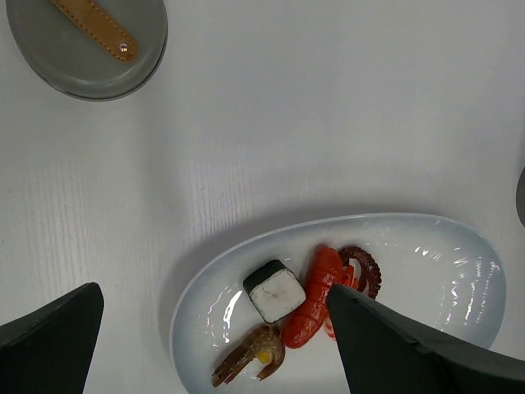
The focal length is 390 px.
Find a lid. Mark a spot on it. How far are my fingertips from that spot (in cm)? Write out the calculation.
Where the fingertips would meet: pixel (217, 294), depth: about 14.9 cm
Lid: pixel (87, 45), depth: about 26.7 cm
Ahead = object depth - fingertip depth = 26.7 - 14.9 = 11.8 cm
Right of the fingertips: about -9.1 cm
Down from the fingertips: about -15.6 cm
Straight-line distance = sqrt(ahead^2 + right^2 + down^2) = sqrt(11.8^2 + (-9.1)^2 + (-15.6)^2) = 21.6 cm
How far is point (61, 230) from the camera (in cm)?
30.9
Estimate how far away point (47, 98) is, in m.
0.288
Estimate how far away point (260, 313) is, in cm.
32.5
